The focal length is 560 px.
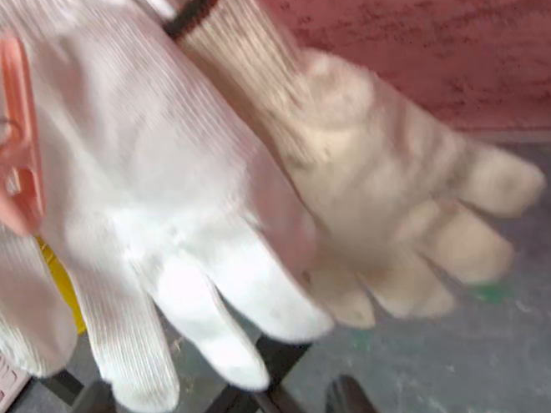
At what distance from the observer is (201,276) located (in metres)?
0.213

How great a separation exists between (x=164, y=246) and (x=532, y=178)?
0.148 meters

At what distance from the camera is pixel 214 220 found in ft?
0.641

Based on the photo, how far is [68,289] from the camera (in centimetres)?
24.0

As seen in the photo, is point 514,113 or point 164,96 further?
point 514,113

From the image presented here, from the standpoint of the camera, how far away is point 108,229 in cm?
21.5

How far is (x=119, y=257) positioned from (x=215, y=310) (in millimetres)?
43

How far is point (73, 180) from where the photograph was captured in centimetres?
20.2

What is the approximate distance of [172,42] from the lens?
181 millimetres

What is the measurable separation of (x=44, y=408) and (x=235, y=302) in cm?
55.3

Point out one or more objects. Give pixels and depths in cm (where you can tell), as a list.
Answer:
- dirty glove (361, 158)
- white glove (119, 140): 19.0 cm

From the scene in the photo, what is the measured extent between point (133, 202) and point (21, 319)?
66 mm

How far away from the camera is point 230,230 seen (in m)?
0.195

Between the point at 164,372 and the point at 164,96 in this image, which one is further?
the point at 164,372

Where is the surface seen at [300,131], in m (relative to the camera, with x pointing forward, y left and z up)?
(0.200, -0.008, 0.026)

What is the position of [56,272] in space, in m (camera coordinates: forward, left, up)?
(0.237, 0.093, -0.025)

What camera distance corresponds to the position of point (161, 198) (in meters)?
0.200
